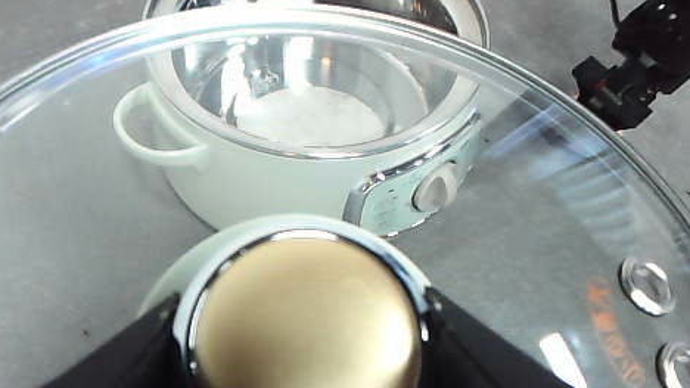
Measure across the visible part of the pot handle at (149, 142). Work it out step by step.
True size ≈ 3.3 cm
Endpoints: (135, 156), (173, 121)
Size in pixels = √((173 - 135)² + (156 - 121)²) = 52 px
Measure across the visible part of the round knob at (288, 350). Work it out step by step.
True size ≈ 3.6 cm
Endpoints: (195, 350), (420, 350)
Size in pixels = 420 - 195 = 225 px
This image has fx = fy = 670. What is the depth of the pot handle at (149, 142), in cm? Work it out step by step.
Depth = focal length × true size / size in pixels = 670 × 3.3 / 52 = 42.5 cm
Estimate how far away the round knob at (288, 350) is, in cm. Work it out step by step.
Depth = focal length × true size / size in pixels = 670 × 3.6 / 225 = 10.7 cm
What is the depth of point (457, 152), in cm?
43.3
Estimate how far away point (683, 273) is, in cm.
17.8
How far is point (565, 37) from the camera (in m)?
0.66
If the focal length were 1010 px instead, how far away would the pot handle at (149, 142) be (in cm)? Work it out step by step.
Depth = focal length × true size / size in pixels = 1010 × 3.3 / 52 = 64.1 cm
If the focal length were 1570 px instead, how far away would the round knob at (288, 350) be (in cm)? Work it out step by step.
Depth = focal length × true size / size in pixels = 1570 × 3.6 / 225 = 25.1 cm
